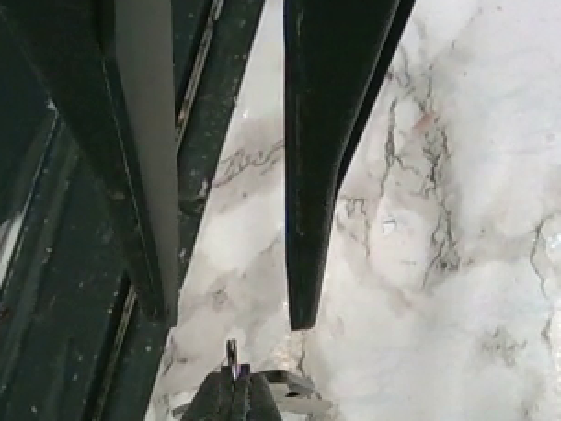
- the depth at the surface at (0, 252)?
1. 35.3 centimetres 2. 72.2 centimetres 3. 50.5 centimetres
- 1. 35.3 centimetres
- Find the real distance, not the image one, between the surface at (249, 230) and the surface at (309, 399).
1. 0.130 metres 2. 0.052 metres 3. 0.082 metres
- 3. 0.082 metres
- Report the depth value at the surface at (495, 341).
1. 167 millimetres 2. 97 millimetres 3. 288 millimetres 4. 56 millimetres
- 3. 288 millimetres
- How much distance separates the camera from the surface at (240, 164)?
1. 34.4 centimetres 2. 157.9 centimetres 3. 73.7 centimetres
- 1. 34.4 centimetres
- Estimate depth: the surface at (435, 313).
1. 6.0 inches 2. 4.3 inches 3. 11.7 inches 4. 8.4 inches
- 3. 11.7 inches
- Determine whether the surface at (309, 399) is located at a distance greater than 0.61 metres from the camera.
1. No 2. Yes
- 1. No
